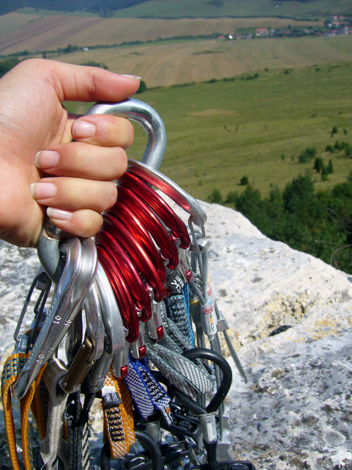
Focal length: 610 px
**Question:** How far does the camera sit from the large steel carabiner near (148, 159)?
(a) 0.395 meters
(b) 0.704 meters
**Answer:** (a)

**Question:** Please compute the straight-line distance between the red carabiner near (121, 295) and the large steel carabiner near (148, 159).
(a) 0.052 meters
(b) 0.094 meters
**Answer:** (b)

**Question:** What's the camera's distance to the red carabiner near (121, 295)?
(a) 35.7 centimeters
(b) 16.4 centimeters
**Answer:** (a)

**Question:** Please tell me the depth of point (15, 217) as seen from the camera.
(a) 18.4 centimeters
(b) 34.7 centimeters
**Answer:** (b)

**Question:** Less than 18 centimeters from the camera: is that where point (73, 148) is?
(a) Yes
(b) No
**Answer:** (b)

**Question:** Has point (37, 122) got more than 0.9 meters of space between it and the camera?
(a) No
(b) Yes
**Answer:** (a)

